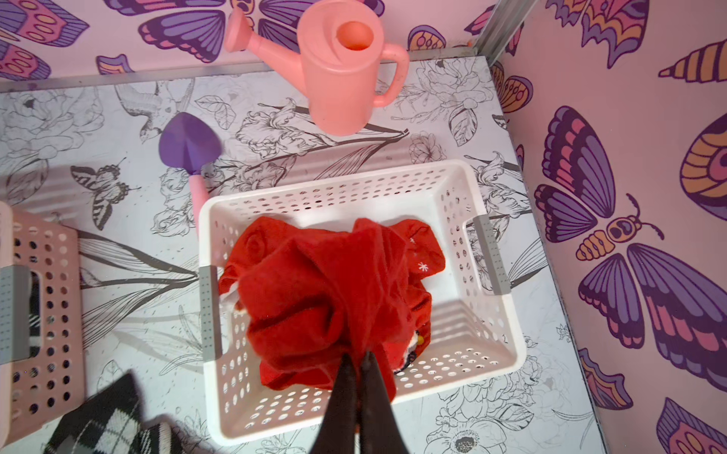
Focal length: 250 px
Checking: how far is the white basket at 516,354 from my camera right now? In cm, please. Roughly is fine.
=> 25 cm
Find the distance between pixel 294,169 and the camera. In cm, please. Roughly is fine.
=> 36 cm
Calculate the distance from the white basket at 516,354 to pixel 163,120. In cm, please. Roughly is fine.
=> 52 cm
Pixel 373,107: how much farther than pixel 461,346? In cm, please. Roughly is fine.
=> 8 cm
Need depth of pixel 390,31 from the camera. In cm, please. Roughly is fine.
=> 41 cm
